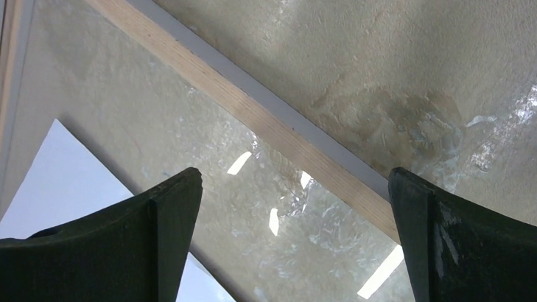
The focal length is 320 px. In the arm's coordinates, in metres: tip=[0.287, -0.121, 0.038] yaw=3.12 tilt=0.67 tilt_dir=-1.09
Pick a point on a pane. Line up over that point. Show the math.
Pane: at (146, 121)
Spot straight below the gripper: (301, 167)
Error right in the picture ≈ -0.112 m
Error up in the picture ≈ 0.009 m
Picture right, in the arm's axes = (cos(yaw), sin(yaw)) = (cos(3.12), sin(3.12)) = (-1.000, 0.022)
Picture up, in the arm's axes = (-sin(yaw), cos(yaw)) = (-0.022, -1.000)
Move = error right × picture right + error up × picture up = -0.112 × (-1.000, 0.022) + 0.009 × (-0.022, -1.000) = (0.112, -0.011) m
New position = tip + move = (0.287, -0.121) + (0.112, -0.011) = (0.399, -0.132) m
Distance to move = √(0.112² + (-0.011)²) = 0.113 m
Lined up already (within 0.02 m)? 0.113 ≥ 0.02, so no
